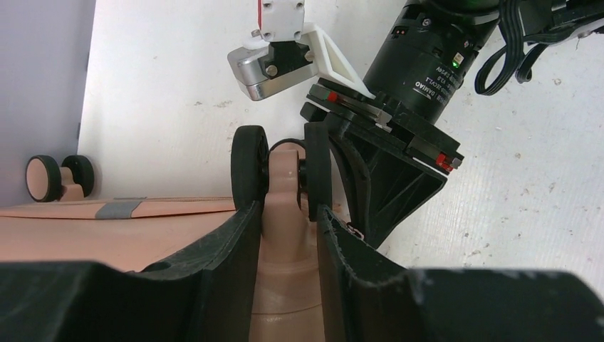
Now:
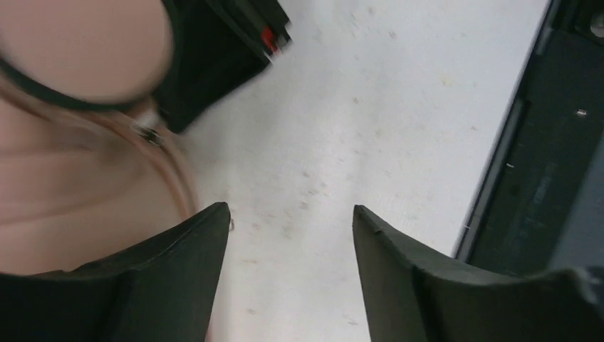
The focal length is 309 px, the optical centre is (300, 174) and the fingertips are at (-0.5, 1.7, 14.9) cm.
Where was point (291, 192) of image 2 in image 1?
[450, 252]
